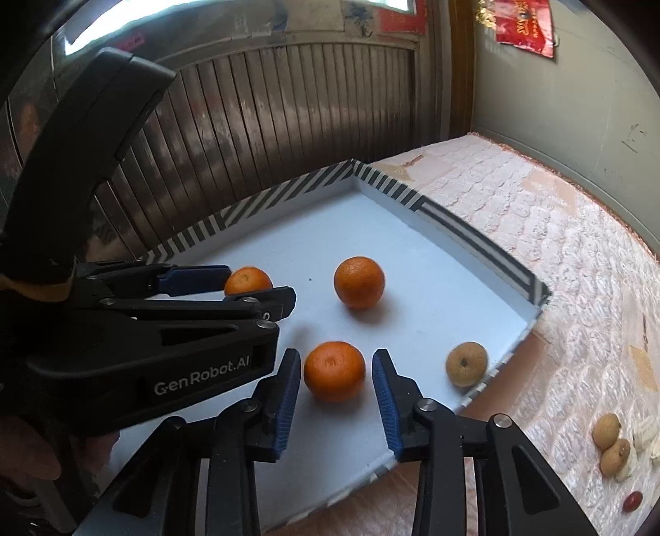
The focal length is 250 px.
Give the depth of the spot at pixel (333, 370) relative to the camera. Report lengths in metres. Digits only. 0.12
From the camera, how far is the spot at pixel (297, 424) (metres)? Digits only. 0.13
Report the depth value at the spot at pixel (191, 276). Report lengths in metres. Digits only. 0.15
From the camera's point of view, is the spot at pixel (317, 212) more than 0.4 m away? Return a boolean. false
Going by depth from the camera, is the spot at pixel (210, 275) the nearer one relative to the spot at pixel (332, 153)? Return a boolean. true
